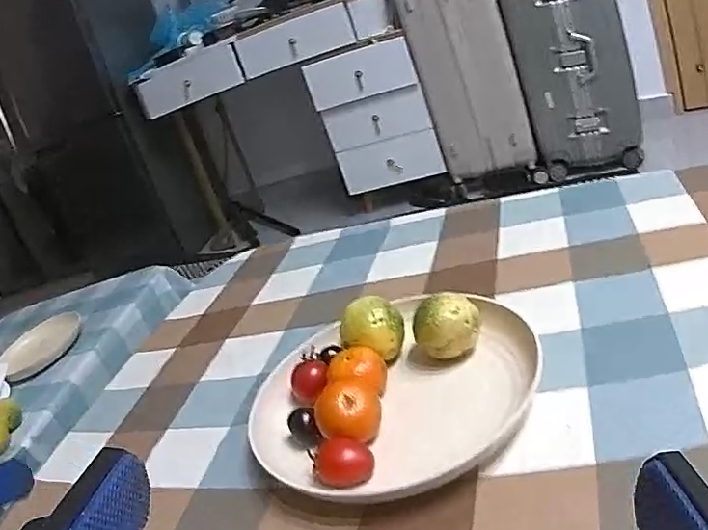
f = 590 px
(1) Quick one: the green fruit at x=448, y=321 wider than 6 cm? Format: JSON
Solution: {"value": false}
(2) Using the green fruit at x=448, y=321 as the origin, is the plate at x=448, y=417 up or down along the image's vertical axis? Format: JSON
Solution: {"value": "down"}
